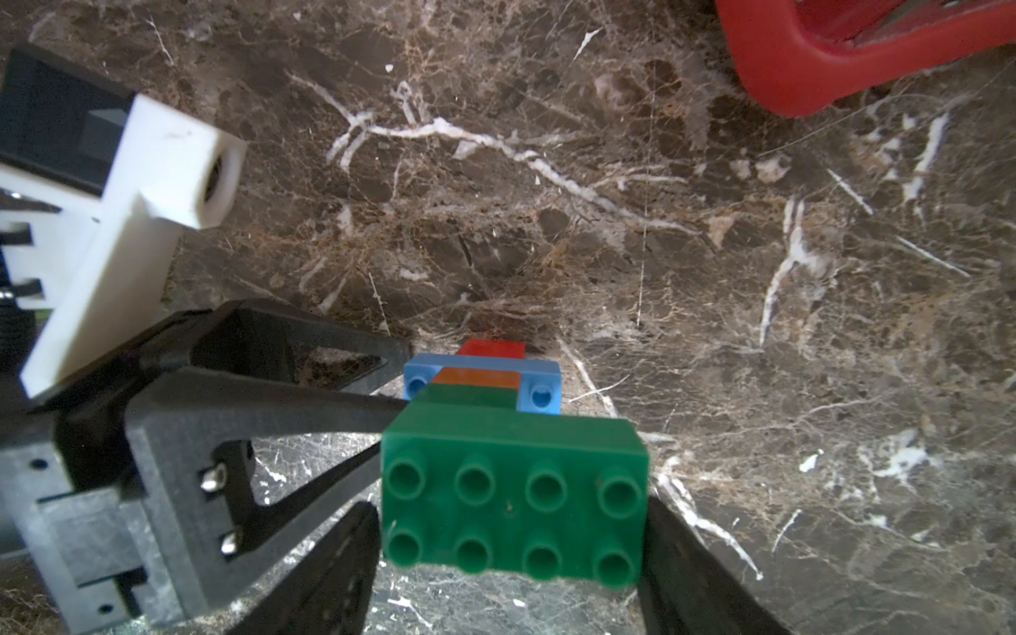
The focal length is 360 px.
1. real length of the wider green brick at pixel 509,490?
2.4 inches.
